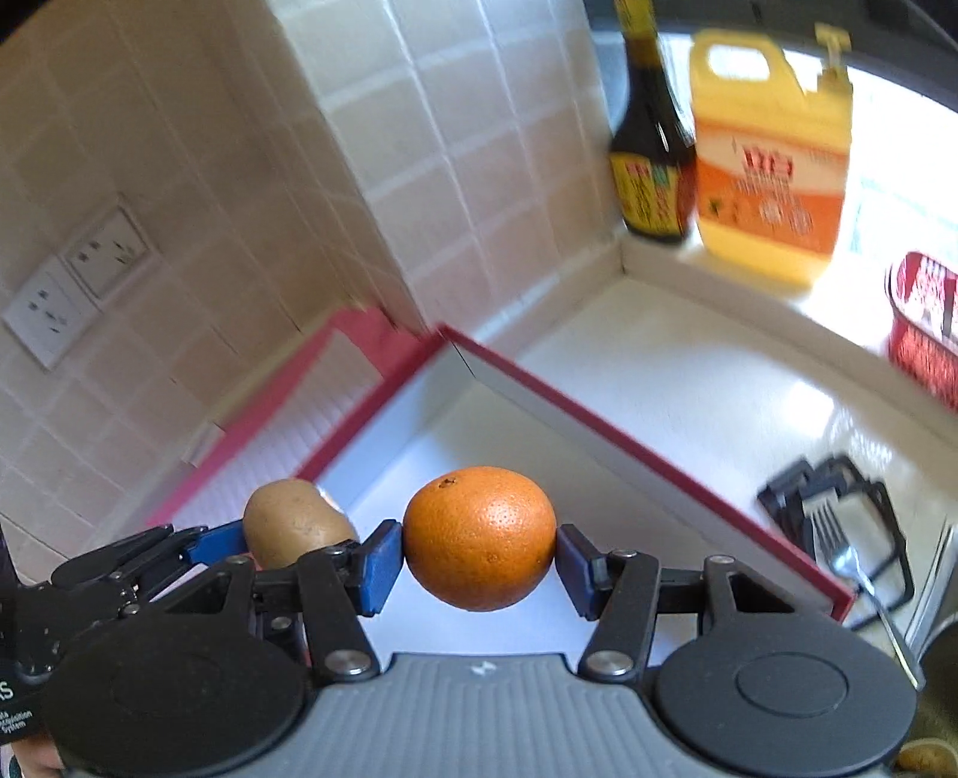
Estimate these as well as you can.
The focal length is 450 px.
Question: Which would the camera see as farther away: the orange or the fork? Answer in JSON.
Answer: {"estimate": "fork"}

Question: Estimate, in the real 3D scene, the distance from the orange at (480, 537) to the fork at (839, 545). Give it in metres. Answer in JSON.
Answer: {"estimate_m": 0.271}

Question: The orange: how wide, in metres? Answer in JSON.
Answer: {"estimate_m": 0.046}

